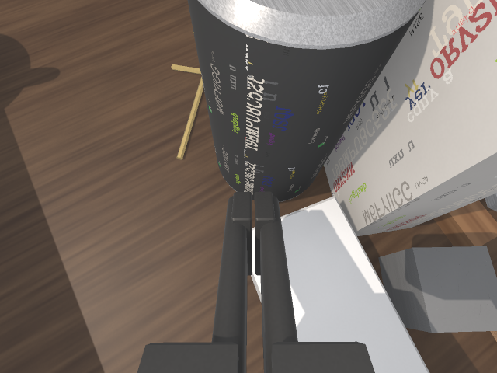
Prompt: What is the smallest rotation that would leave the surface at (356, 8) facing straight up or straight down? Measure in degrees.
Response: 1

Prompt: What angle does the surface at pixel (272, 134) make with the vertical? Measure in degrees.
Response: 0

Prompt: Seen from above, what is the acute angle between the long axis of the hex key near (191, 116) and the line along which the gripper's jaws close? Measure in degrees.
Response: 79

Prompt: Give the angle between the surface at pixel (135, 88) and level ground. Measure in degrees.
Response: 0

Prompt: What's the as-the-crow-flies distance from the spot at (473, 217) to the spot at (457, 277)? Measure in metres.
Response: 0.05

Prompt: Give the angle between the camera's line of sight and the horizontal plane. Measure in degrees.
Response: 69

